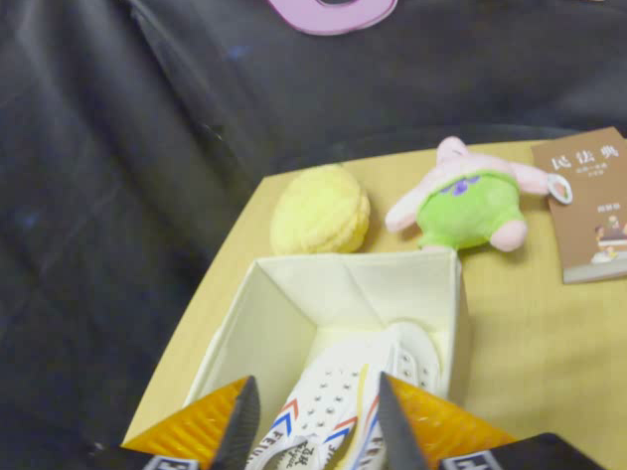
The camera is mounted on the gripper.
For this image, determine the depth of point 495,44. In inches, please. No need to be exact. 19in
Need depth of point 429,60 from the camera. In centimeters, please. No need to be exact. 60cm
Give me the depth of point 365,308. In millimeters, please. 327mm
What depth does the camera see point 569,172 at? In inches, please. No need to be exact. 15in
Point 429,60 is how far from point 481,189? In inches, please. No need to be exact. 18in
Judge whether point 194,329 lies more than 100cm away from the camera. Nope
